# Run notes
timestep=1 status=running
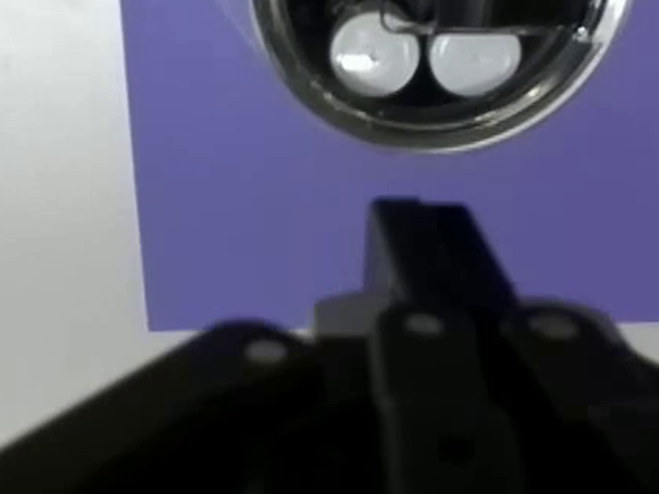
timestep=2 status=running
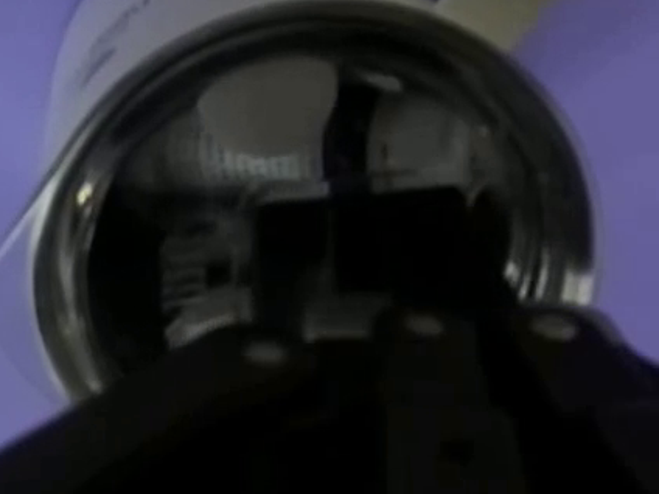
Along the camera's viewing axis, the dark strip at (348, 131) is 7.0 inches out.
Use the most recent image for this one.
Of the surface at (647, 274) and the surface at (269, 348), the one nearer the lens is the surface at (269, 348).
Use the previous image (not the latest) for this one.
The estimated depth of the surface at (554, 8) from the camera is 10.5 inches.
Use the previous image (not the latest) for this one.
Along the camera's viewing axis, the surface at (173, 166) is 15.3 inches out.
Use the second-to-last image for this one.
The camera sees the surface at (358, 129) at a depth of 10.9 inches.
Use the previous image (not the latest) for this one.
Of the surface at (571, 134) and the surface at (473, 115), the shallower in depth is the surface at (473, 115).
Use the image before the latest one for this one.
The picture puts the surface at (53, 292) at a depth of 16.2 inches.
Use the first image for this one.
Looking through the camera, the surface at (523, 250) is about 16.2 inches away.
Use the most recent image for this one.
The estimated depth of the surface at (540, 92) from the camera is 6.6 inches.
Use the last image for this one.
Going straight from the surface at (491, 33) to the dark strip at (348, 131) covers 1.2 inches.
